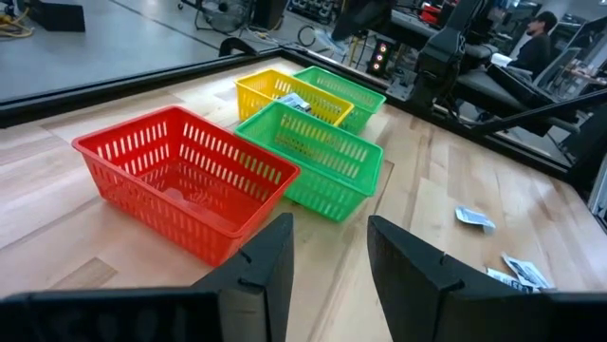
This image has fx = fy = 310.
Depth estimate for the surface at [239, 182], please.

13.2 inches

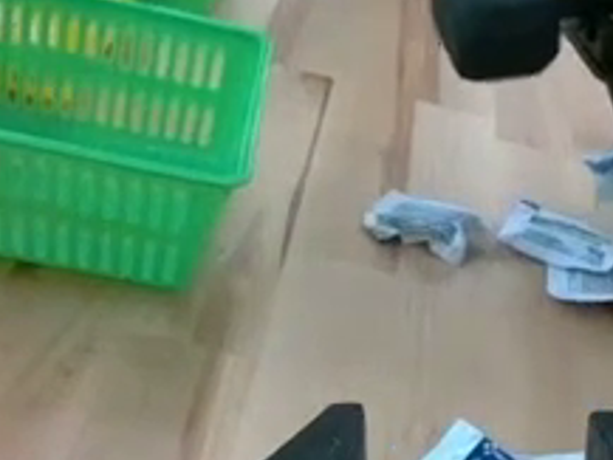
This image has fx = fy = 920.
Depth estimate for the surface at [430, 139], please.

18.4 inches

